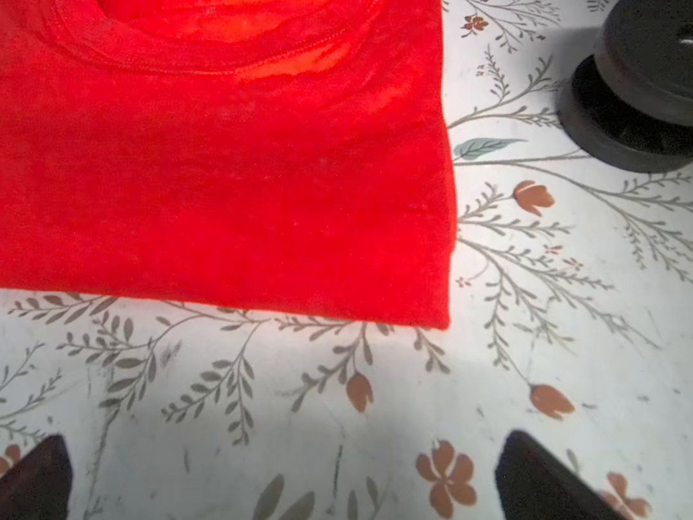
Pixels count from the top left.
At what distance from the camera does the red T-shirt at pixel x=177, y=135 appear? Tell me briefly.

Roughly 18.0 cm from the viewpoint.

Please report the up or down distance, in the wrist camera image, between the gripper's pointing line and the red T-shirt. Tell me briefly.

It's 3.3 cm up.

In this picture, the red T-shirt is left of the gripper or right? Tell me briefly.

Confirmed: left.

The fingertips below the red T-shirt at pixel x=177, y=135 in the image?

Yes.

